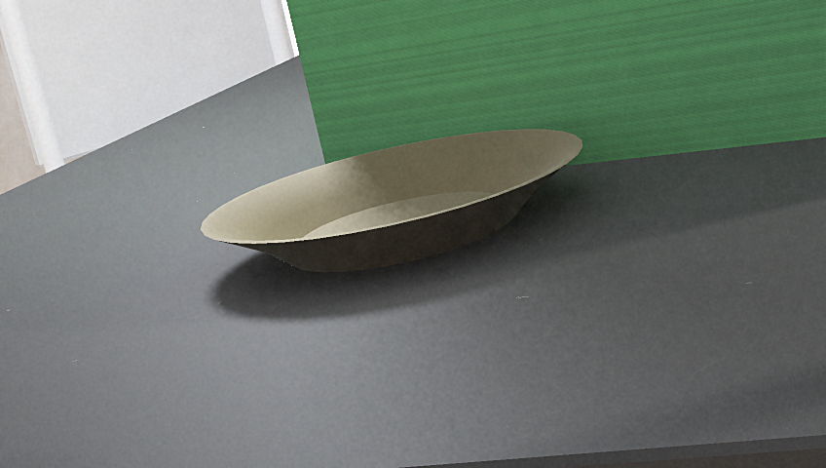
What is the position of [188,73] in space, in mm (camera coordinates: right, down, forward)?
(-329, -235, 2020)

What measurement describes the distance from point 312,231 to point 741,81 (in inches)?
7.02

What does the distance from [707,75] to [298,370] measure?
0.764ft

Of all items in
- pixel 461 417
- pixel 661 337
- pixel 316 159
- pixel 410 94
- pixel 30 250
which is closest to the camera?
pixel 461 417

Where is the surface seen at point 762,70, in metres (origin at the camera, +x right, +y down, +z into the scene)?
(0.135, -0.063, 0.533)

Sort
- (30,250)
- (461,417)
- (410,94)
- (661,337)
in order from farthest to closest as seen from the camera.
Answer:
(30,250), (410,94), (661,337), (461,417)

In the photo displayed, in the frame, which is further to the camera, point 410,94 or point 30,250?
point 30,250

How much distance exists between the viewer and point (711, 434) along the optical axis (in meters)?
0.293

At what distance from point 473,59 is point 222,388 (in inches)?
9.42

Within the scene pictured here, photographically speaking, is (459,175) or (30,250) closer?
(459,175)

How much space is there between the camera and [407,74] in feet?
1.979

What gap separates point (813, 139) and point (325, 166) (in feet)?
0.655

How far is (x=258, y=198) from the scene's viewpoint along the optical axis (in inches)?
22.13

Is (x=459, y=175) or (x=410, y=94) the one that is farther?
(x=410, y=94)

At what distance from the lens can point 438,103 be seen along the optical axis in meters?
0.601

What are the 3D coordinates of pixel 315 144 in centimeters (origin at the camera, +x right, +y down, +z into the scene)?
(-5.6, -5.1, 78.3)

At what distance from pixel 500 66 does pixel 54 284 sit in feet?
0.684

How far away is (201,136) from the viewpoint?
919mm

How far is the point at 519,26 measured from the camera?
57.3 cm

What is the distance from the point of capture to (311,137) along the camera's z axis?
0.810 metres

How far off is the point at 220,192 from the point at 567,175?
21.1cm

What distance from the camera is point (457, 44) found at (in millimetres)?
588

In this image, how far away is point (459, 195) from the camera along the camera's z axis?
55.3 centimetres
